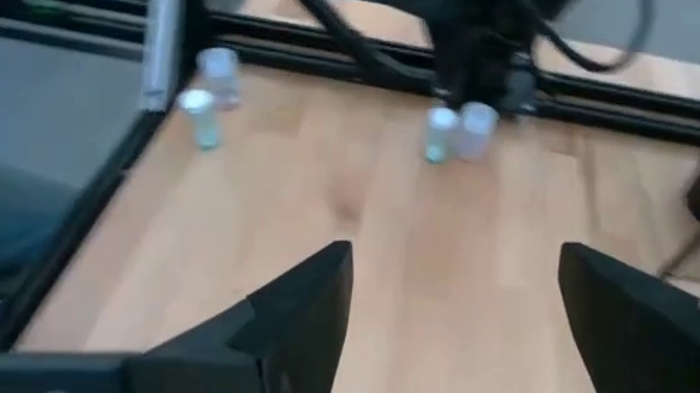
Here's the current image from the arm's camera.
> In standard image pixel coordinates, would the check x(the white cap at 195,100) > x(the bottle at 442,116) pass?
No
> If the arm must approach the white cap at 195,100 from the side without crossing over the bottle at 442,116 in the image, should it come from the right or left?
Left
